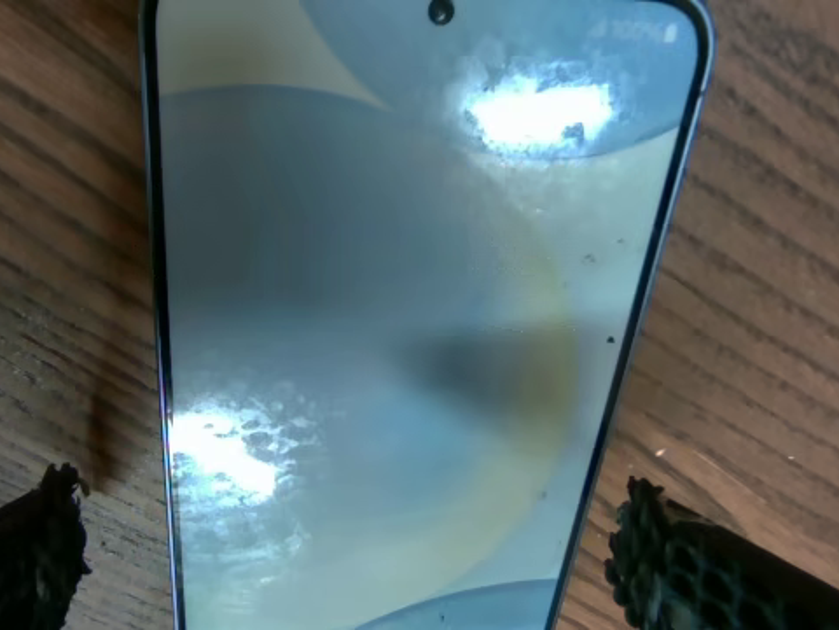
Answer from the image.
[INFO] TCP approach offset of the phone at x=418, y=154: 16mm
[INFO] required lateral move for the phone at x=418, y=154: Right
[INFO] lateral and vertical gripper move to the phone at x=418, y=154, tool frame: 10mm right, 56mm up
